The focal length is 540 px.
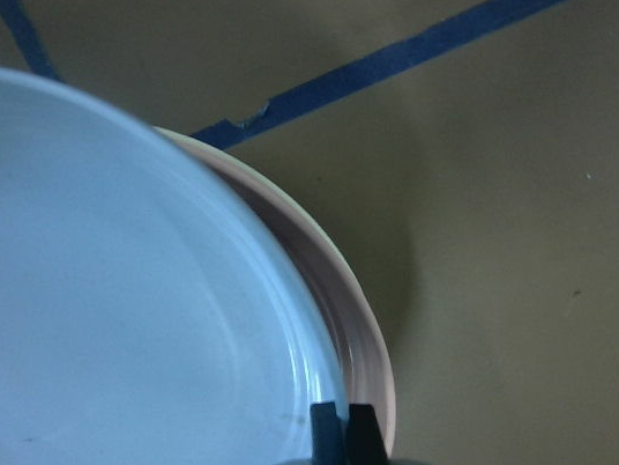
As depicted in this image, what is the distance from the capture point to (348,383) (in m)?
0.21

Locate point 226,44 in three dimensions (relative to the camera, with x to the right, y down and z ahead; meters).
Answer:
(-0.029, -0.065, 0.188)

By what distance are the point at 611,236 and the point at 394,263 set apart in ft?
0.26

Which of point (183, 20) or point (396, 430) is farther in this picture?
point (396, 430)

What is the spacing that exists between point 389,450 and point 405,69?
0.14 m

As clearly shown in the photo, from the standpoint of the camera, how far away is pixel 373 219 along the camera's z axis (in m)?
0.20

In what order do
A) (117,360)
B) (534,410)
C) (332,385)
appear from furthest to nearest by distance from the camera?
(534,410)
(117,360)
(332,385)

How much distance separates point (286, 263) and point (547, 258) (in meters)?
0.10

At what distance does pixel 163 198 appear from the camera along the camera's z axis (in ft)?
0.55

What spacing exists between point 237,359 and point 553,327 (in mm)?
126

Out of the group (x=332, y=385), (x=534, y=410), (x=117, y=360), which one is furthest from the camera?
(x=534, y=410)

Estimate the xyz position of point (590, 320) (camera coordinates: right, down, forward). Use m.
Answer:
(0.111, 0.035, 0.212)

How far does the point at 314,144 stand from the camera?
197mm

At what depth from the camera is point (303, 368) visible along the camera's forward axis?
0.18 meters

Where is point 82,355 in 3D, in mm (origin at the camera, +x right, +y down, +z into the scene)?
(-84, 45, 197)

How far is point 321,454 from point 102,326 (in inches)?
4.05

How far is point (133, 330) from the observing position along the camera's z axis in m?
0.19

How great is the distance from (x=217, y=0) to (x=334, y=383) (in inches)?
5.22

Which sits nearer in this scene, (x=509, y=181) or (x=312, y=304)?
(x=312, y=304)

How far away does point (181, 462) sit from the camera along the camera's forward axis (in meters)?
0.20

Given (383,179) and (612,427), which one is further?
(612,427)

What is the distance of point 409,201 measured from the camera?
0.20 metres

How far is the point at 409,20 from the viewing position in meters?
0.18
